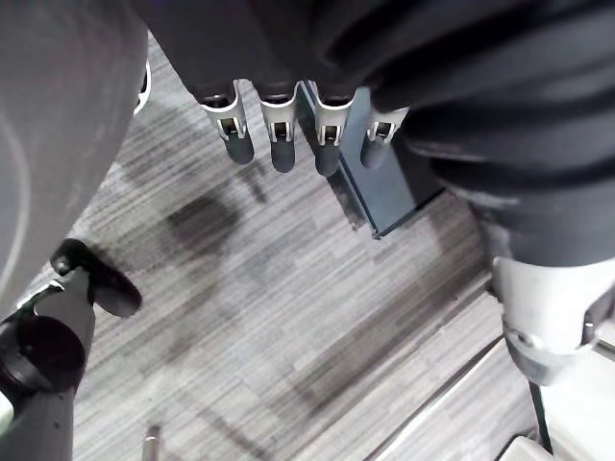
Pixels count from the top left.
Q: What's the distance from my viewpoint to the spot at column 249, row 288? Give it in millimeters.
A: 669
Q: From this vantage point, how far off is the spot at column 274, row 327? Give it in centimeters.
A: 71.3
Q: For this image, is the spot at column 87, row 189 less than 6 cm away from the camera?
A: no
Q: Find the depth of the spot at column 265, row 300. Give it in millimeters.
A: 689
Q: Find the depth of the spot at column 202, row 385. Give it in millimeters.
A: 689
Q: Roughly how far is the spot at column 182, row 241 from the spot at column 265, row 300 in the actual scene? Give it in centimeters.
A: 22.6
